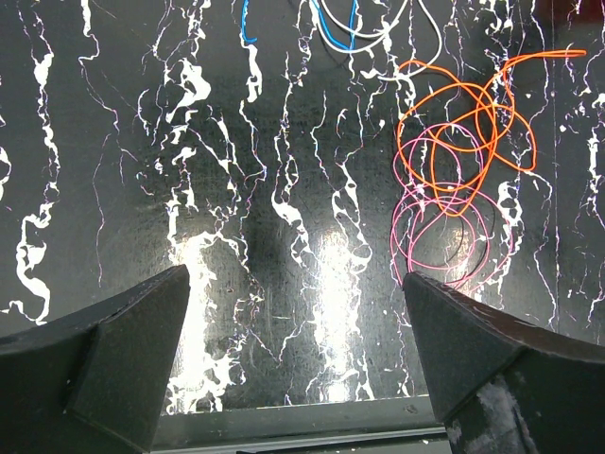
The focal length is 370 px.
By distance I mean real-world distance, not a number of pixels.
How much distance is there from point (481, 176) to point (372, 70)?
144 mm

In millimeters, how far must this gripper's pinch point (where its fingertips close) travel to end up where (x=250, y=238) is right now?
185

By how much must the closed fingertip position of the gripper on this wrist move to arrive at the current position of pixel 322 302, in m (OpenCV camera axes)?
(0.019, 0.046, 0.186)

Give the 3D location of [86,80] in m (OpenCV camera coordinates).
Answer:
(-0.187, -0.128, 0.313)

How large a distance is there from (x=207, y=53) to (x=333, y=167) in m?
0.15

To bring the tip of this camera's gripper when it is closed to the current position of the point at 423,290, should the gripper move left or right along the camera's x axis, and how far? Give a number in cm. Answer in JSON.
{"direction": "right", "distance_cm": 4.4}

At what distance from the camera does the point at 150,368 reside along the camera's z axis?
109 mm

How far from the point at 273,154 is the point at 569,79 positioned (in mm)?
310

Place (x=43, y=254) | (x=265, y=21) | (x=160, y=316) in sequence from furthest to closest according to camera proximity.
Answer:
(x=265, y=21) > (x=43, y=254) > (x=160, y=316)

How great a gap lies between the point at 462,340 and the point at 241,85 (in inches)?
11.66

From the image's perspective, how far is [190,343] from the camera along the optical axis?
0.32m

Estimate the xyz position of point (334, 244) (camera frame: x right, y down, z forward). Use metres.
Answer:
(0.028, 0.013, 0.337)

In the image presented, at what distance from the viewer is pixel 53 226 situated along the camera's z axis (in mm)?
308

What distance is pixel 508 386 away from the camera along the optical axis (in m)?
0.08

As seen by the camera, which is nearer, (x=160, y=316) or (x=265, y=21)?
(x=160, y=316)

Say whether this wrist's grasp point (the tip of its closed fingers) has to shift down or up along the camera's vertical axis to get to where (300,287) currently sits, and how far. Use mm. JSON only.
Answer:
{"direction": "down", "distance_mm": 32}

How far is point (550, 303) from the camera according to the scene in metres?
0.36

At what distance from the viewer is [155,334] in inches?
4.40

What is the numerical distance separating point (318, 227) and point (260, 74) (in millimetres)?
148

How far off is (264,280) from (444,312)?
0.23m

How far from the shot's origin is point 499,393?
82mm

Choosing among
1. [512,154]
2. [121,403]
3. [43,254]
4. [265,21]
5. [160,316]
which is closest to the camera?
[121,403]

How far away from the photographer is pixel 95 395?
0.08 metres

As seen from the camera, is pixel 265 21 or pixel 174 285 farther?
pixel 265 21

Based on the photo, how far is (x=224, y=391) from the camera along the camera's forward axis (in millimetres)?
324

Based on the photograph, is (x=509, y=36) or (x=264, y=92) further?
(x=509, y=36)

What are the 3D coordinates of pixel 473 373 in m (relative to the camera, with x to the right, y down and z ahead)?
(0.044, 0.037, 0.094)
